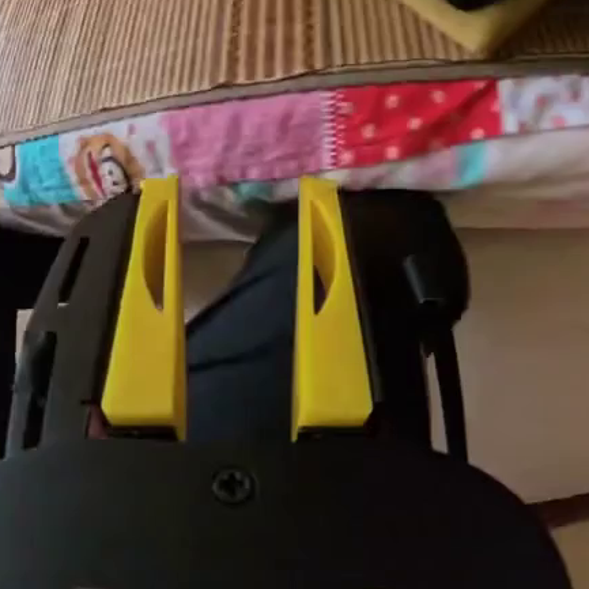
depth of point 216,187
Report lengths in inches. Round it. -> 10
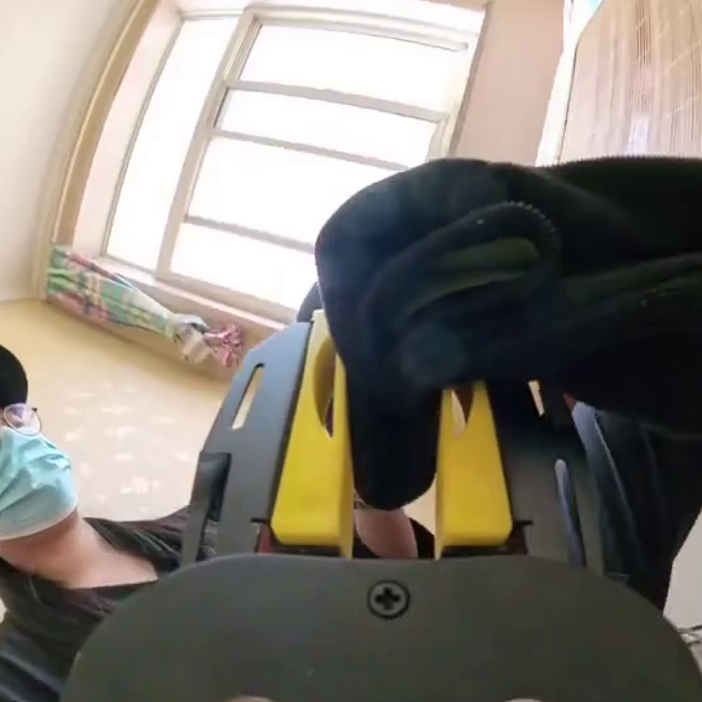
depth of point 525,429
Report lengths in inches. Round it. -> 3
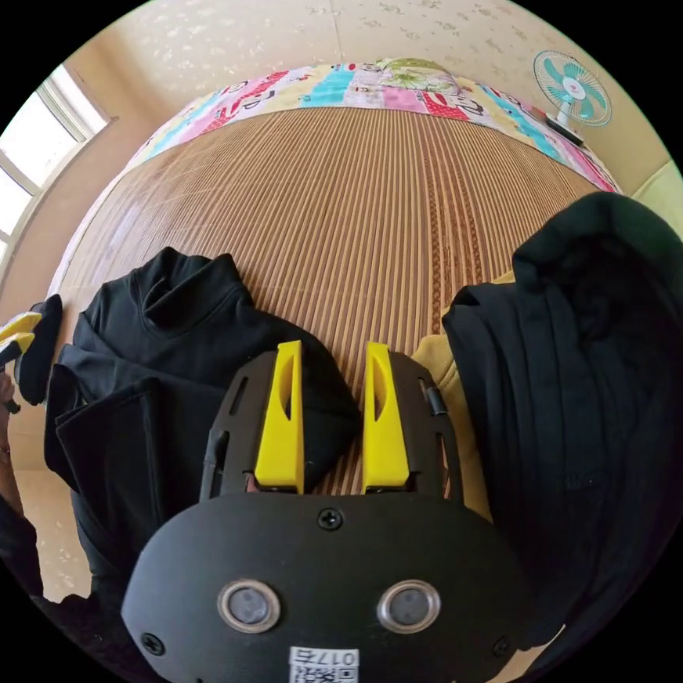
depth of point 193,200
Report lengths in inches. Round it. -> 11
